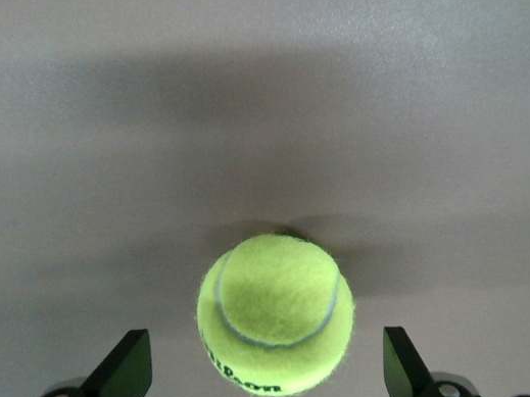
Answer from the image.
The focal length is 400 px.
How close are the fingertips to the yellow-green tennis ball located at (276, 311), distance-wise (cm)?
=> About 2.2 centimeters.
